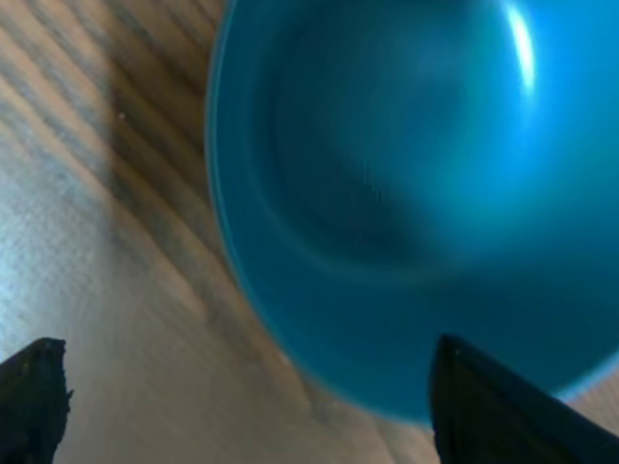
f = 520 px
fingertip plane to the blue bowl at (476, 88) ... 5 inches
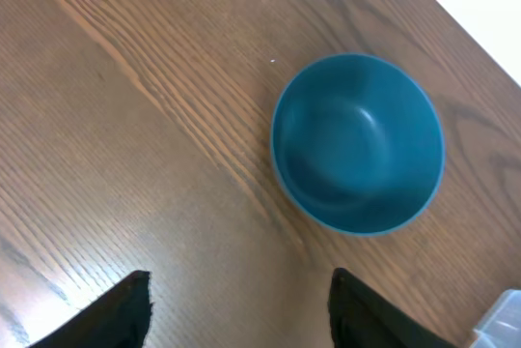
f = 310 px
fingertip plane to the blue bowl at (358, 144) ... 10 inches
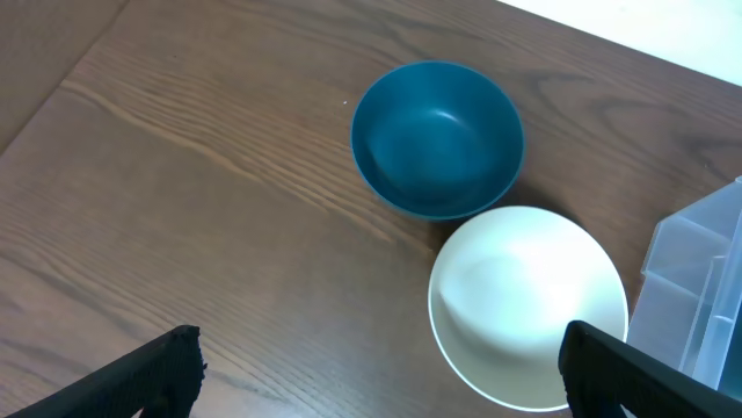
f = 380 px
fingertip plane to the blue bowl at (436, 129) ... 14 inches
